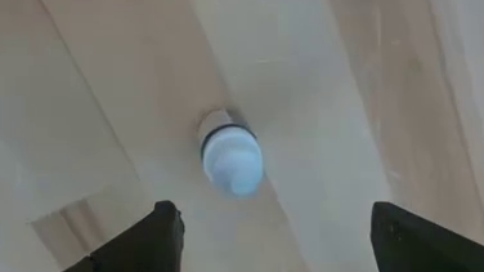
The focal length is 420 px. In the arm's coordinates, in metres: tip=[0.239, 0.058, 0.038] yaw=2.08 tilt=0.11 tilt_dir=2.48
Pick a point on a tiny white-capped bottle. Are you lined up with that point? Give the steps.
Tiny white-capped bottle: pixel (231, 152)
Where the gripper would land: (262, 176)
Error right in the picture ≈ -0.010 m
Error up in the picture ≈ 0.008 m
Picture right, in the arm's axes = (cos(yaw), sin(yaw)) = (cos(2.08), sin(2.08)) = (-0.487, 0.873)
Picture up, in the arm's axes = (-sin(yaw), cos(yaw)) = (-0.873, -0.487)
Move = error right × picture right + error up × picture up = -0.010 × (-0.487, 0.873) + 0.008 × (-0.873, -0.487) = (-0.002, -0.013) m
New position = tip + move = (0.239, 0.058) + (-0.002, -0.013) = (0.237, 0.045) m
Length of the move = √((-0.002)² + (-0.013)²) = 0.013 m
Lined up (within 0.02 m)? 0.013 < 0.02, so yes
